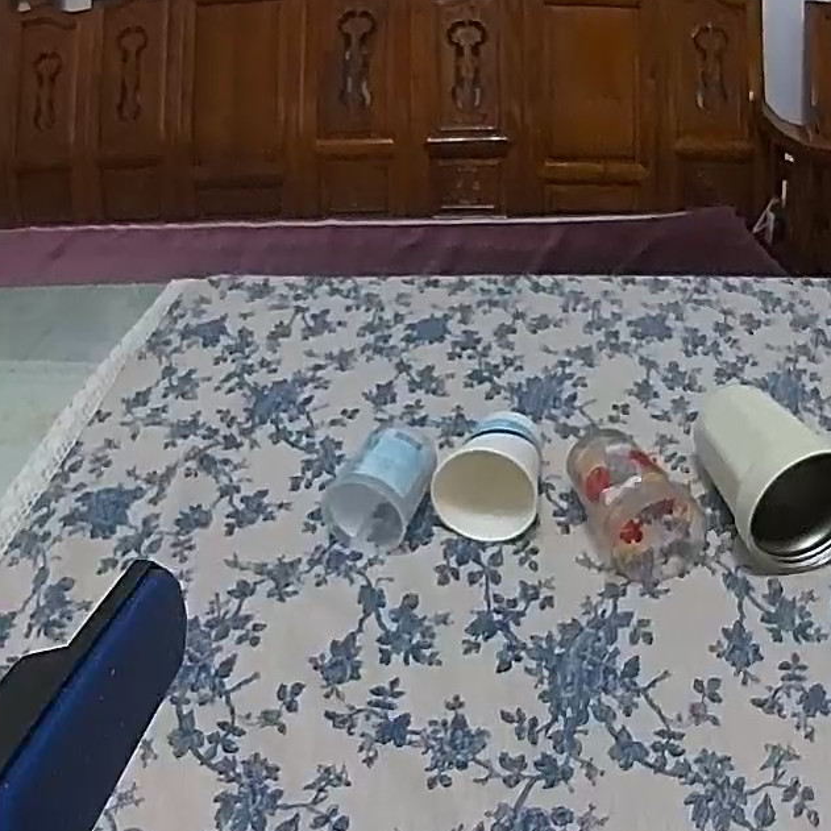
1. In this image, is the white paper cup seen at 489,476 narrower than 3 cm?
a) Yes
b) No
b
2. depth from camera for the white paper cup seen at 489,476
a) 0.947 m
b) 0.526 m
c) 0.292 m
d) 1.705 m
b
